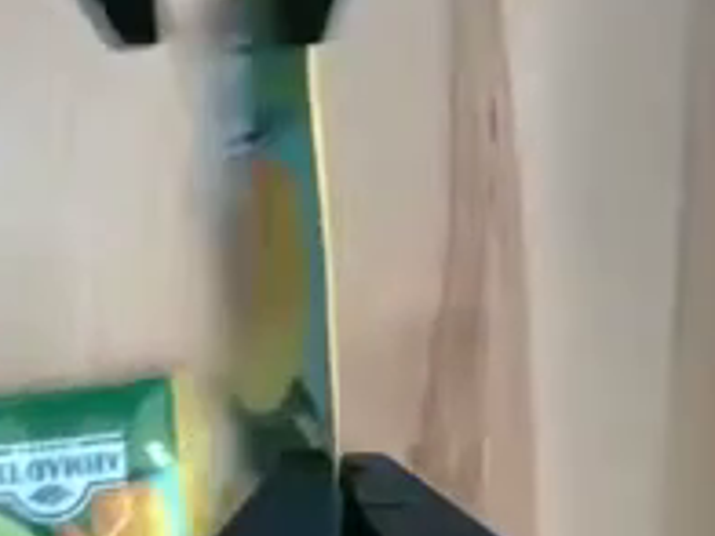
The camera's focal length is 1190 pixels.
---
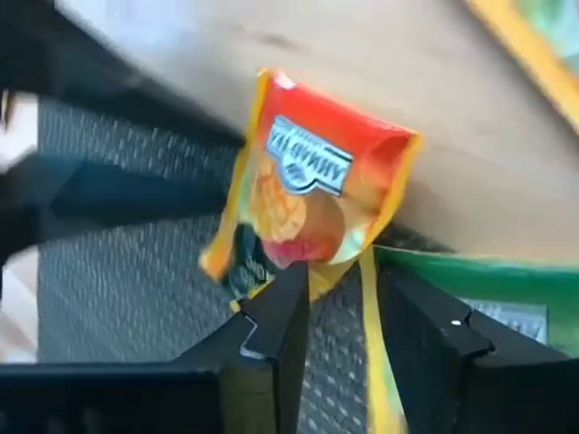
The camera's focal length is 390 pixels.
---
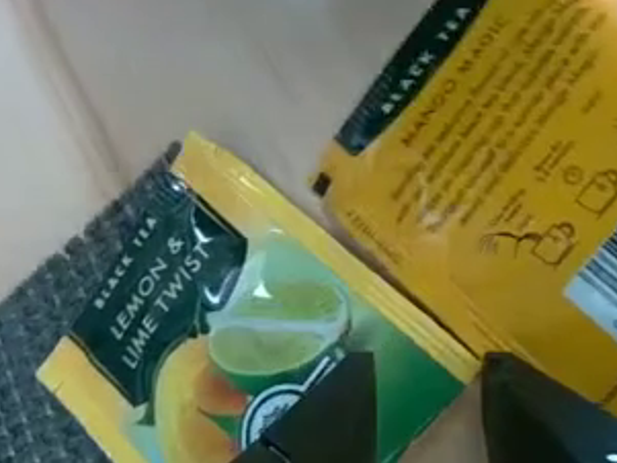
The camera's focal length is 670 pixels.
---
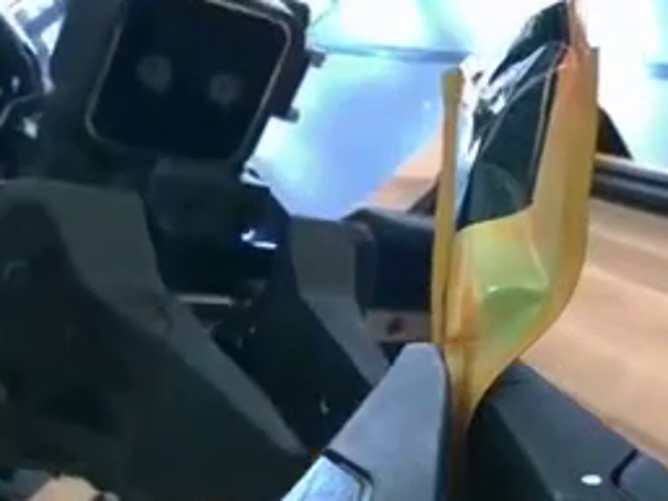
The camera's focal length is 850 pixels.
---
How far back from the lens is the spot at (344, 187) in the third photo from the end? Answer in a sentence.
In camera coordinates, the spot at (344, 187) in the third photo from the end has a depth of 108 mm.

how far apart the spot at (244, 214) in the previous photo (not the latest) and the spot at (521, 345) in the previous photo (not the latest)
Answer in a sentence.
Measured in 3D, the distance from the spot at (244, 214) in the previous photo (not the latest) to the spot at (521, 345) in the previous photo (not the latest) is 62 mm.

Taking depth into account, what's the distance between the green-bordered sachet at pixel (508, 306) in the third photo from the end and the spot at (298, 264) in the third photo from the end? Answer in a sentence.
The green-bordered sachet at pixel (508, 306) in the third photo from the end and the spot at (298, 264) in the third photo from the end sit about 52 mm from each other.

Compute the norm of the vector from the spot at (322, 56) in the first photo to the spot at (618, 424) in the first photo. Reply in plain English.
Straight-line distance, the spot at (322, 56) in the first photo to the spot at (618, 424) in the first photo: 108 mm.

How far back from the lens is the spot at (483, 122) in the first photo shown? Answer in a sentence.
Relative to the camera, the spot at (483, 122) in the first photo shown sits at a depth of 267 mm.

